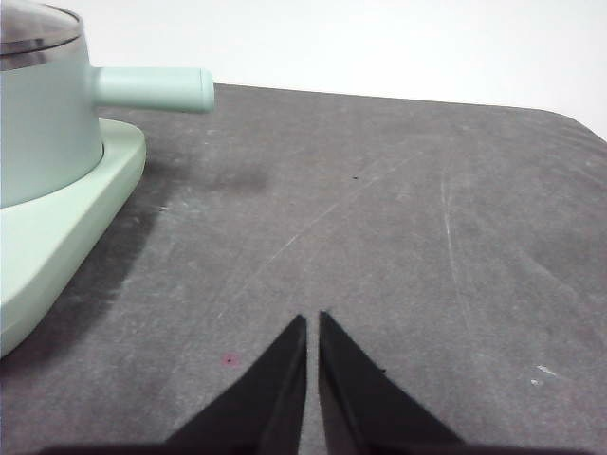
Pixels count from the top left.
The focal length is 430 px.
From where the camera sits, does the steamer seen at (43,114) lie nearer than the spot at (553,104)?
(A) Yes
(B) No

(A)

